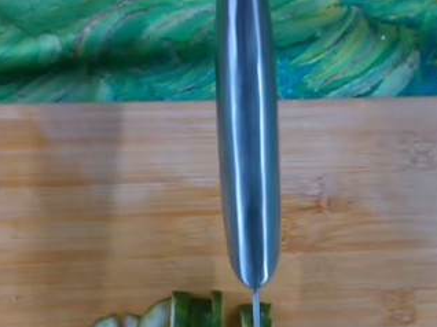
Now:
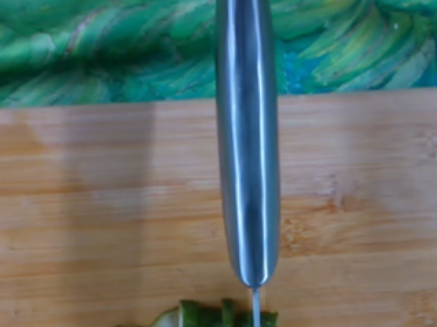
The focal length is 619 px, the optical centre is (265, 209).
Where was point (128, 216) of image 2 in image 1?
[126, 210]
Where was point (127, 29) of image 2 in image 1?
[129, 32]
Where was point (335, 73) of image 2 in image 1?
[326, 80]
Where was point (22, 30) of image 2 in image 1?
[30, 31]
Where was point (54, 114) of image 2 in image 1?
[59, 111]
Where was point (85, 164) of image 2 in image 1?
[87, 159]
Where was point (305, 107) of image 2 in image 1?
[297, 112]
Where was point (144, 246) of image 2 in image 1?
[140, 239]
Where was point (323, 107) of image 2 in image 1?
[313, 113]
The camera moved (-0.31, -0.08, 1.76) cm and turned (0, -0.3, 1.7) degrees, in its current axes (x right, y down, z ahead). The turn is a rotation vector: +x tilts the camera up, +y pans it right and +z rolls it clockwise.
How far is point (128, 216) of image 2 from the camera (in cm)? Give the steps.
Match in image 1: (126, 210)
Lens distortion: small
Corrected for the turn = (126, 210) rotated by (0, 0.3, -1.7) degrees = (129, 214)
Shift in y = 214 - 216 = -2 px, too small to triangulate
Depth ≈ 29.4 cm
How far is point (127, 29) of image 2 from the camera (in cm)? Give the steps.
Match in image 1: (129, 32)
Lens distortion: small
Corrected for the turn = (129, 32) rotated by (0, 0.3, -1.7) degrees = (127, 36)
Shift in y = 36 - 29 = 7 px, too small to triangulate
Depth ≈ 28.0 cm
